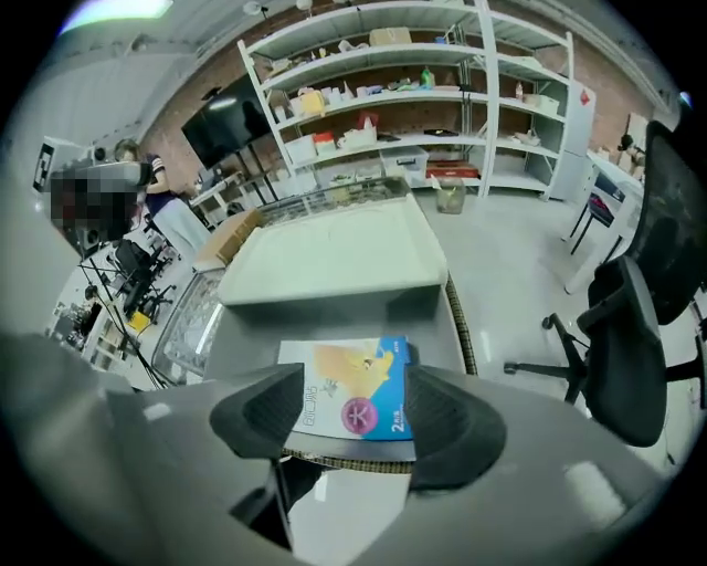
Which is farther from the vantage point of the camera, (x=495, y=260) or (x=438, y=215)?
(x=438, y=215)

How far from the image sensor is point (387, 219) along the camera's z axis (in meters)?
0.188

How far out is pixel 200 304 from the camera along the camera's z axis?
1.021 ft

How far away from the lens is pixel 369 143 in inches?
46.46

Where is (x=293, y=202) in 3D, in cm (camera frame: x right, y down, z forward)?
(-20.5, -26.6, 50.4)

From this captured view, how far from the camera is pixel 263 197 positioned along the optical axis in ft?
7.362

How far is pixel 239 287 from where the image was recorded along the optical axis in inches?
6.95

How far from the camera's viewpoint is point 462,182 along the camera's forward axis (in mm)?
1189

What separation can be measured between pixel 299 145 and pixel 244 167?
3.001 ft

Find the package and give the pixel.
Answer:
[354,398]

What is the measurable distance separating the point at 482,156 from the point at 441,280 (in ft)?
8.108

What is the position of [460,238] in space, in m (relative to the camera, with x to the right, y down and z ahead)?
(0.794, -0.334, 1.110)

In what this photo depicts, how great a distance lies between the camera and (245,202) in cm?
224.3

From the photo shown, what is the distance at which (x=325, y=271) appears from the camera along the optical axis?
0.517 ft

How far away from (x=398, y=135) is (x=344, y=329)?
2027mm

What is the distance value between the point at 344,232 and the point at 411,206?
0.086 m

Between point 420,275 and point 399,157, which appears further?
point 399,157
